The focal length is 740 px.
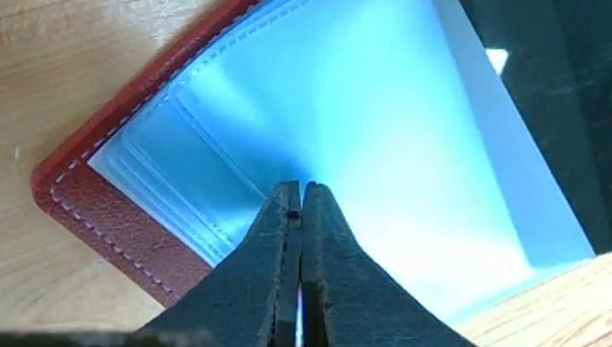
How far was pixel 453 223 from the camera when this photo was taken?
6.58 inches

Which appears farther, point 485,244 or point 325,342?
point 485,244

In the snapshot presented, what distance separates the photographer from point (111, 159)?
0.133 metres

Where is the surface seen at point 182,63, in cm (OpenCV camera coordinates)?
(-2.2, -2.0, 13.2)

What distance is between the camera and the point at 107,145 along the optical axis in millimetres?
132

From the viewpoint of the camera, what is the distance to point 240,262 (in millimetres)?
101

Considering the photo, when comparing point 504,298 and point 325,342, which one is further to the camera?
point 504,298

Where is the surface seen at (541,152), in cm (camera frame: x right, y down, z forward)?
(4.7, -0.4, 14.6)

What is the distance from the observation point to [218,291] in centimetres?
9.1

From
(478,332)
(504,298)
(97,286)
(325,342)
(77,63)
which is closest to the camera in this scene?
(325,342)

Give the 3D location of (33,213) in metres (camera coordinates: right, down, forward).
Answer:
(-0.049, 0.007, 0.132)

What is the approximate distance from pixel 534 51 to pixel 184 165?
0.226 feet

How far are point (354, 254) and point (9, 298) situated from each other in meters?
0.071

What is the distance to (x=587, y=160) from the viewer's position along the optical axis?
0.145 metres

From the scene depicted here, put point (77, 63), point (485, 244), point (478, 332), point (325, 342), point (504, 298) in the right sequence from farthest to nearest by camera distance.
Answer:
point (478, 332)
point (504, 298)
point (485, 244)
point (77, 63)
point (325, 342)

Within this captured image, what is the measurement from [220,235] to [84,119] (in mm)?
38

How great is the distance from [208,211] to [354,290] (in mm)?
62

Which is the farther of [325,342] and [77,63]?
[77,63]

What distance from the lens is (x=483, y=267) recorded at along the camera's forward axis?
181 millimetres

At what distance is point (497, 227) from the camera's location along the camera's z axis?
169 millimetres

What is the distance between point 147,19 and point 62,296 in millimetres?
57

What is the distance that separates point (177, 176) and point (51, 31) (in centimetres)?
3.7

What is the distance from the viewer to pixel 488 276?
18.4 centimetres
